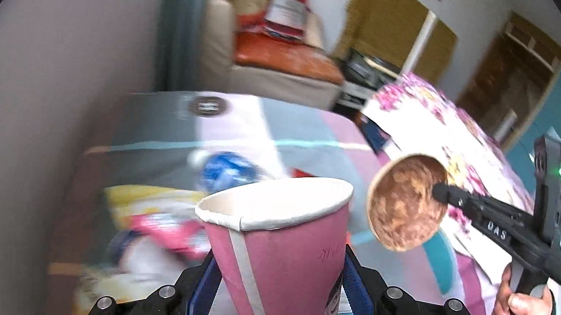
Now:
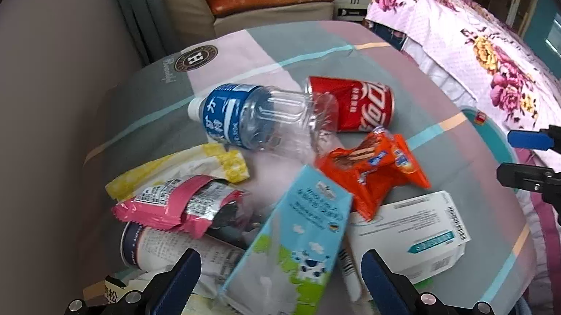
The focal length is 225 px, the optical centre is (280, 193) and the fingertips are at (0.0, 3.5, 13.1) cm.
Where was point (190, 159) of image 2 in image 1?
[181, 199]
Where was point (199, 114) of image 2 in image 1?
[197, 166]
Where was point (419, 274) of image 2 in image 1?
out of view
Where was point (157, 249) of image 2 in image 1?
[146, 258]
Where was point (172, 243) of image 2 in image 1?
[160, 258]
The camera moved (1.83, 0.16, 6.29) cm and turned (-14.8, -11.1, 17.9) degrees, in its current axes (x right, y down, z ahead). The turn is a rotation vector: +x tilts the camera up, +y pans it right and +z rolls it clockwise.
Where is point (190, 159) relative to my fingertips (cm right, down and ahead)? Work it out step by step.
Match in image 1: (181, 199)
Lens distortion: small
Without the rotation = (181, 199) rotated by (14.8, 11.1, -17.9) degrees = (226, 165)
Disparity in x = 226 - 190 = 36 px
Pixels from centre = 226 - 280 = -54 px
Depth = (focal length · move right - pixels from centre · move ahead) / disparity = (225 · 1.83 - (-54) · 6.29) / 36 = (411.75 - (-339.66)) / 36 = 751.41 / 36 = 20.9 cm
Right of the camera ≈ -8.9 cm
Down from the camera ≈ -3.4 cm
Offset = (right, down, depth) - fingertips = (-8.9, -3.4, 20.9) - (0.0, 3.5, 13.1) = (-8.9, -6.9, 7.8) cm
Between the fingers? no
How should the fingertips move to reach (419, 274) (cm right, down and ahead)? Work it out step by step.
Match in image 1: out of view, so can't triangulate
Estimated depth ≈ 15.5 cm
Right of the camera ≈ 11.8 cm
Down from the camera ≈ 6.9 cm
Offset = (right, down, depth) - fingertips = (11.8, 6.9, 15.5) - (0.0, 3.5, 13.1) = (11.8, 3.4, 2.4) cm
Between the fingers? no
